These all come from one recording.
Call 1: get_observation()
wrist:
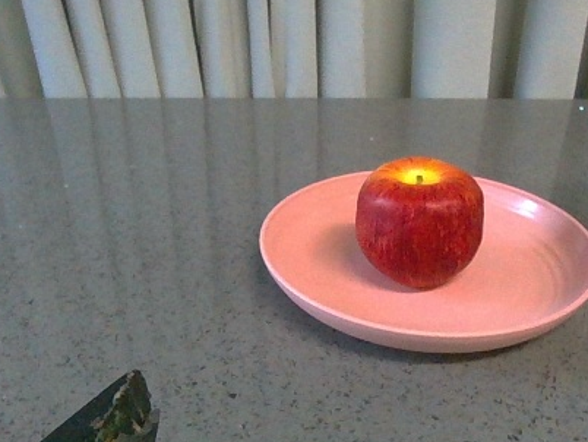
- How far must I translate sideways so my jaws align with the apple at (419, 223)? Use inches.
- 1.4 inches right.
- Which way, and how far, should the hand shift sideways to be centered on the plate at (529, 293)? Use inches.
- 4.1 inches right.
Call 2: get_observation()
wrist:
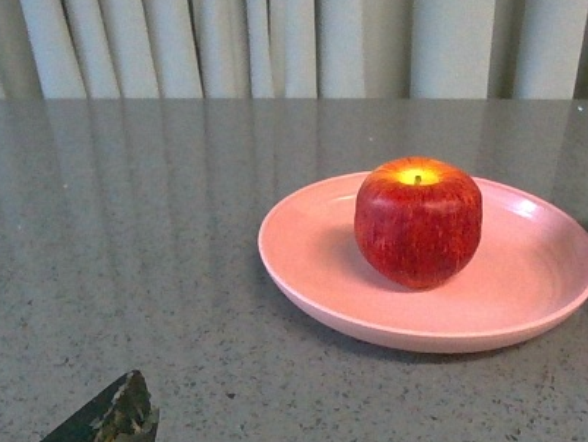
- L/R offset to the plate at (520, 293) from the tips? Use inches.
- 3.9 inches right.
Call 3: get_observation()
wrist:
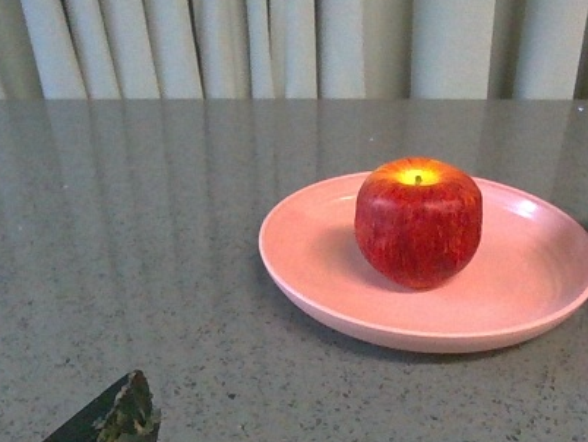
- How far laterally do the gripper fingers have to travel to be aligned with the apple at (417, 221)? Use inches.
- 1.4 inches right.
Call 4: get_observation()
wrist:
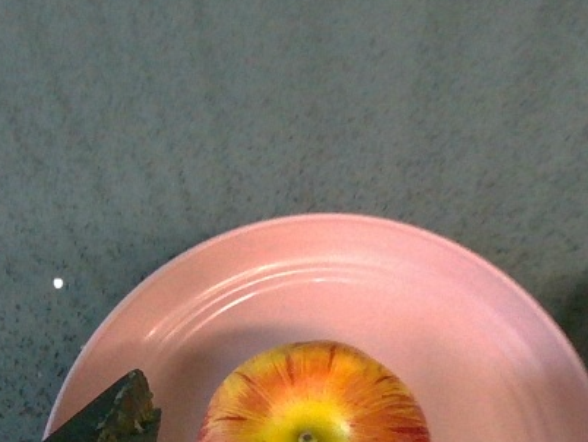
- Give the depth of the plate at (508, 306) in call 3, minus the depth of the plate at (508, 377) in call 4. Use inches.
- 3.5 inches.
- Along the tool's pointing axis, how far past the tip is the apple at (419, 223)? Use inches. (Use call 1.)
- 7.5 inches.
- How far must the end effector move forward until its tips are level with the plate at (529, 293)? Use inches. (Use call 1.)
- 7.8 inches.
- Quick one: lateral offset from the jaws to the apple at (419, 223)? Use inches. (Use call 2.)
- 1.4 inches right.
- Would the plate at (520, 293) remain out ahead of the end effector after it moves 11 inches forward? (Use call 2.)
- No.
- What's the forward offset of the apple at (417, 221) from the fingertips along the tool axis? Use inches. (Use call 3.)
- 7.5 inches.
